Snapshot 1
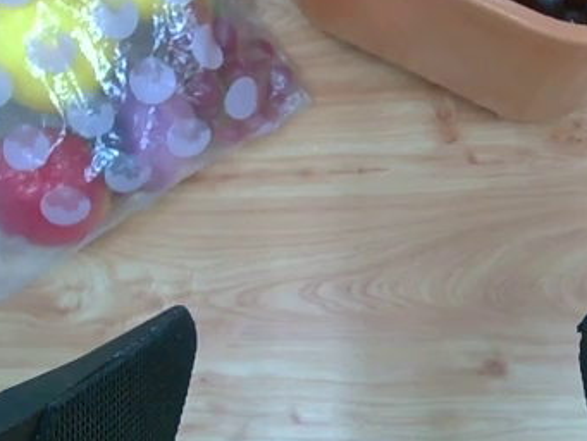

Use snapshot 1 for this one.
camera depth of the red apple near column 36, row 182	16 inches.
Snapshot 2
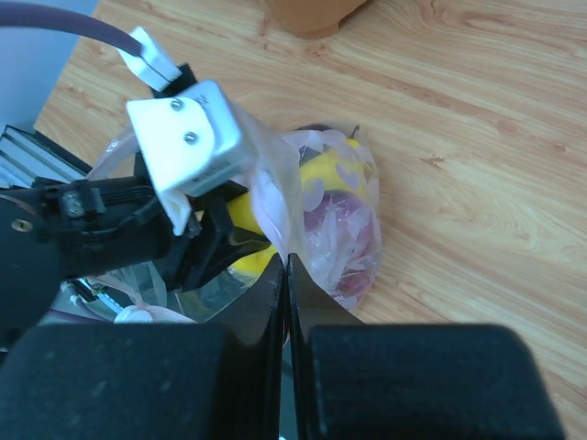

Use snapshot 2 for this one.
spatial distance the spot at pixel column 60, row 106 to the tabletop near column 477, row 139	24 inches.
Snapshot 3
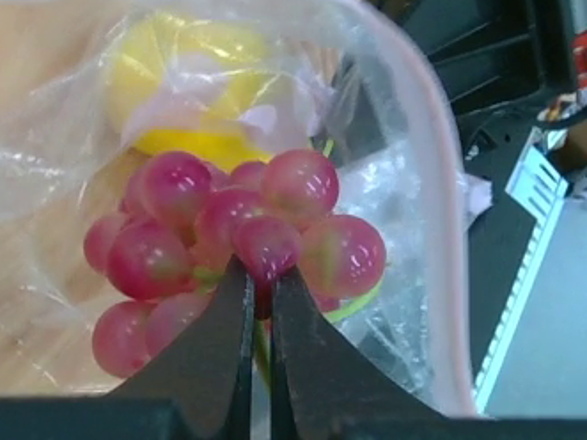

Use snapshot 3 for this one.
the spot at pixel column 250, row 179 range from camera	6 inches.
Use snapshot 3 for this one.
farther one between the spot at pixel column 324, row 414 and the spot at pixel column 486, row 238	The spot at pixel column 486, row 238.
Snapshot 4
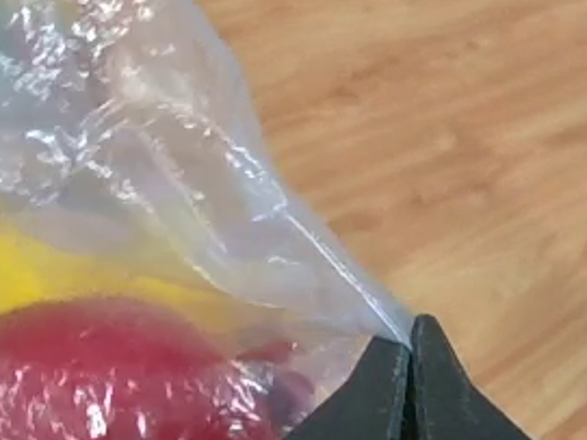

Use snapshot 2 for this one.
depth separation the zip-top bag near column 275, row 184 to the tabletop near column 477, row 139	8 inches.
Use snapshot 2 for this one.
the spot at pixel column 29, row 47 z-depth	23 inches.
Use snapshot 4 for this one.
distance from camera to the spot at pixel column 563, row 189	27 inches.
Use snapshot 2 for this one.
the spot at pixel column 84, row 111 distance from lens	22 inches.
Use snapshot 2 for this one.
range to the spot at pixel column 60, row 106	23 inches.
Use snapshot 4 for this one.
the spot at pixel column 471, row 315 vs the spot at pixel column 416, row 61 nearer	The spot at pixel column 471, row 315.
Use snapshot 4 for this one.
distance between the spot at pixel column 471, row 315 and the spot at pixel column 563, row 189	6 inches.
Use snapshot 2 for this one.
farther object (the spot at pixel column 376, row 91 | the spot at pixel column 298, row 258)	The spot at pixel column 376, row 91.
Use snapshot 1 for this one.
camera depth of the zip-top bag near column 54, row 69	16 inches.
